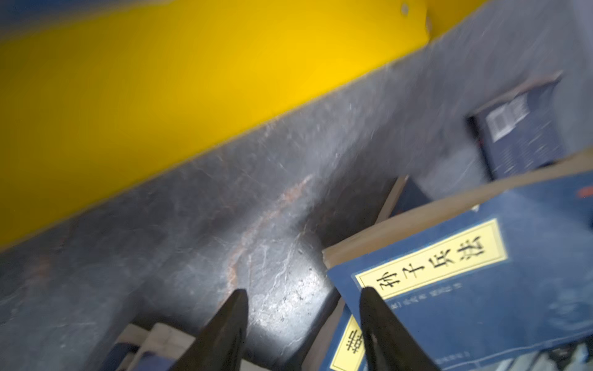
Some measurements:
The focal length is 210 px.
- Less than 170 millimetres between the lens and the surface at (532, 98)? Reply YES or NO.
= NO
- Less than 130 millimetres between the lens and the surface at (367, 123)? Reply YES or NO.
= NO
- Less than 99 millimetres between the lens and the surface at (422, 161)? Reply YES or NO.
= NO
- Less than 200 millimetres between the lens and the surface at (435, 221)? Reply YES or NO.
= YES
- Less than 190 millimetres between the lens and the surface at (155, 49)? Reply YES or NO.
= YES
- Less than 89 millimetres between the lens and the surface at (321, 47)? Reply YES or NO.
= NO
